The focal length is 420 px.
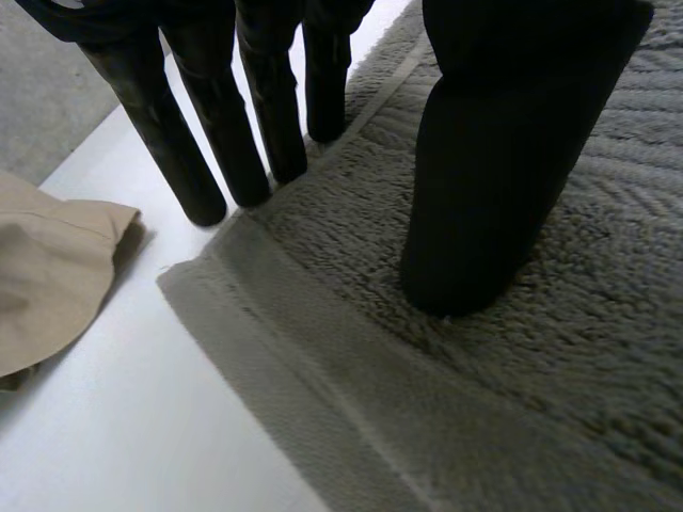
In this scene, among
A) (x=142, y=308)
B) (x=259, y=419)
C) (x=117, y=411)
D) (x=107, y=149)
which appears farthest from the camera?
(x=107, y=149)

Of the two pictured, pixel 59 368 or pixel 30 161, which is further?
pixel 30 161

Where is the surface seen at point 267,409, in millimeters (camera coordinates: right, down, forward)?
(-20, 40, 111)

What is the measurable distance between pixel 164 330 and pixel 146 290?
0.033m

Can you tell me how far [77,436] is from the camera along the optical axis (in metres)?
0.151

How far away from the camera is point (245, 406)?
11.6 cm

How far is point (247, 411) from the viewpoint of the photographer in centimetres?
11.5

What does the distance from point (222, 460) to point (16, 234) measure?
0.150 meters

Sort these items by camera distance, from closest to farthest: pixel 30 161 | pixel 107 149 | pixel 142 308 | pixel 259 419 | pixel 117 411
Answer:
pixel 259 419 < pixel 117 411 < pixel 142 308 < pixel 107 149 < pixel 30 161

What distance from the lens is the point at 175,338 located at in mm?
153

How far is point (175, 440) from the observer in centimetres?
12.4

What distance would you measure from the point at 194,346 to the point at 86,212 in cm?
9.5

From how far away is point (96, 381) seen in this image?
0.165 meters

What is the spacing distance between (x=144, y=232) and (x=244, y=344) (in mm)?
117

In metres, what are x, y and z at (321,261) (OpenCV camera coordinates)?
(-0.007, 0.001, 0.135)

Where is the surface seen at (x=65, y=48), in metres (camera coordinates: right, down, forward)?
(-0.312, -0.238, 0.468)

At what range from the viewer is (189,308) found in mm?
152

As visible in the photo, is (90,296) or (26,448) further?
(90,296)

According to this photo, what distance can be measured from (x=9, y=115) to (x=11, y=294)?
14.90 inches

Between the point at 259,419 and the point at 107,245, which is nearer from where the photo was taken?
the point at 259,419

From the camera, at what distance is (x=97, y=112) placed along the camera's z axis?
0.505m

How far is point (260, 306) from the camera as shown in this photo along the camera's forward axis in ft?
0.441

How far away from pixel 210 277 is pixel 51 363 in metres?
0.101
